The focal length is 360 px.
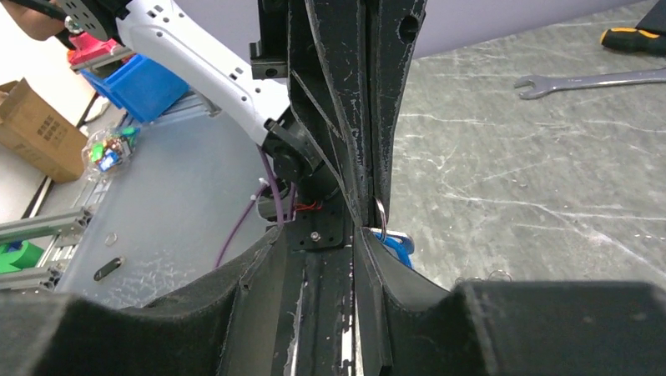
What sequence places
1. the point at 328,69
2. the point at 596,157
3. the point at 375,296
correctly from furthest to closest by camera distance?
the point at 596,157 > the point at 328,69 > the point at 375,296

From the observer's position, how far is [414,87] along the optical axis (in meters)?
0.602

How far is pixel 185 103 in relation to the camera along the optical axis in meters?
0.814

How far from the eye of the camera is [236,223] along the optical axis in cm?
53.5

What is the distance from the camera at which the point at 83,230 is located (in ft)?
2.143

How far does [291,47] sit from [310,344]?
1.097ft

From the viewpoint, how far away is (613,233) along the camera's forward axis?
14.45 inches

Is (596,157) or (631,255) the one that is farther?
(596,157)

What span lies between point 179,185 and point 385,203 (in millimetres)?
572

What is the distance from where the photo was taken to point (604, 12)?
1.857 ft

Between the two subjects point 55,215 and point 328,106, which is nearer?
point 328,106

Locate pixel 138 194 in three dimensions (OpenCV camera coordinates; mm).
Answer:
(-358, 12, 665)

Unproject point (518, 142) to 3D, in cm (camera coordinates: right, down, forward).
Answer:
(24.2, -5.9, 47.0)

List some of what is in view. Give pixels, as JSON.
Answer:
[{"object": "split ring", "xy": [381, 213]}]

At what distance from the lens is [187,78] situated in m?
0.407

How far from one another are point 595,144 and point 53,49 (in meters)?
3.411

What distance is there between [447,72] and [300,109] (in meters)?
0.491

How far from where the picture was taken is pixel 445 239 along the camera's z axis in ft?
1.384
